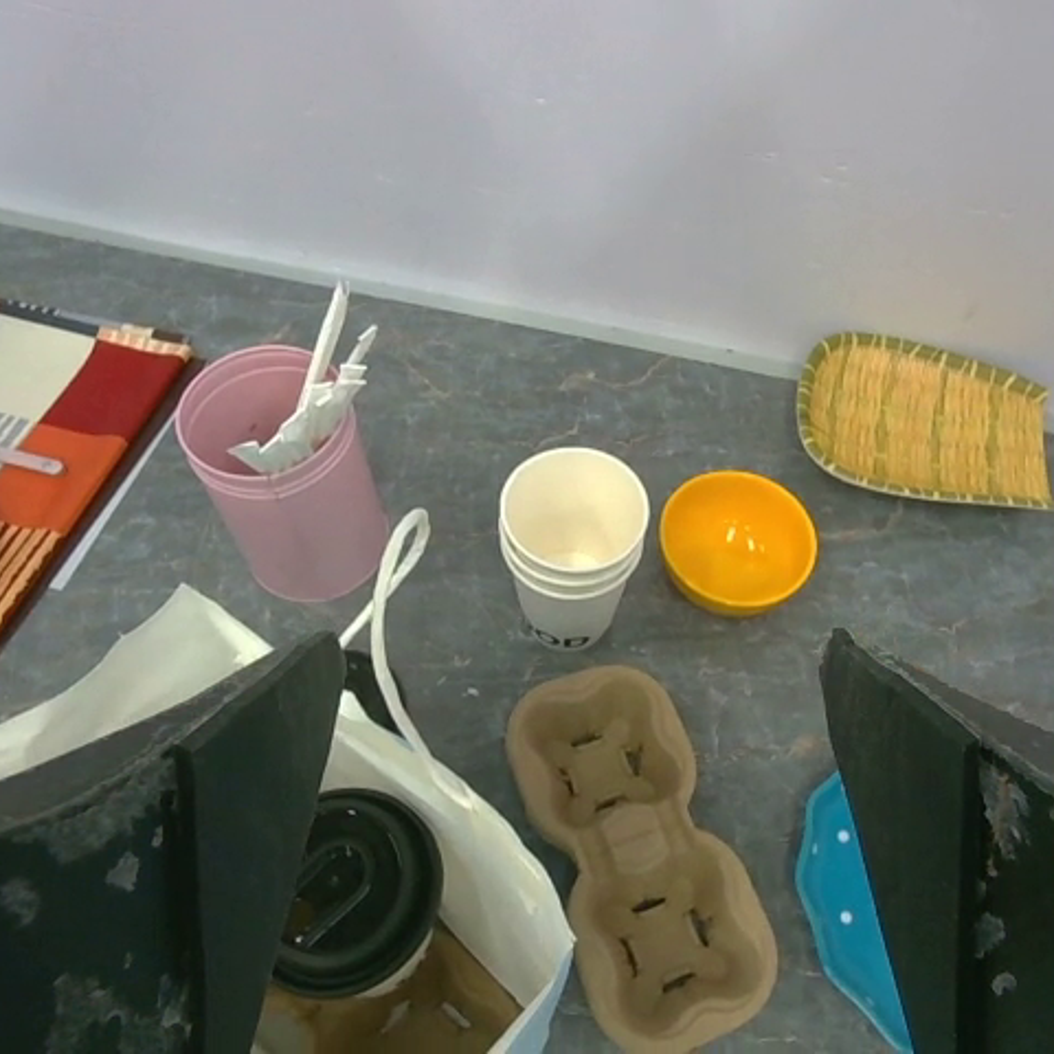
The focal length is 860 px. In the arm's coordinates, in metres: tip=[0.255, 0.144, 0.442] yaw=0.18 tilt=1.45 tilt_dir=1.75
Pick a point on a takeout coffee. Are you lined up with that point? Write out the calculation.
Takeout coffee: pixel (359, 877)
Spot straight below the gripper: (568, 952)
Error right in the picture ≈ -0.093 m
Error up in the picture ≈ 0.015 m
Picture right, in the arm's axes = (cos(yaw), sin(yaw)) = (cos(0.18), sin(0.18)) = (0.984, 0.179)
Picture up, in the arm's axes = (-sin(yaw), cos(yaw)) = (-0.179, 0.984)
Move = error right × picture right + error up × picture up = -0.093 × (0.984, 0.179) + 0.015 × (-0.179, 0.984) = (-0.094, -0.002) m
New position = tip + move = (0.255, 0.144) + (-0.094, -0.002) = (0.161, 0.142) m
Length of the move = √((-0.094)² + (-0.002)²) = 0.094 m
Lined up (within 0.02 m)? 0.094 ≥ 0.02, so no
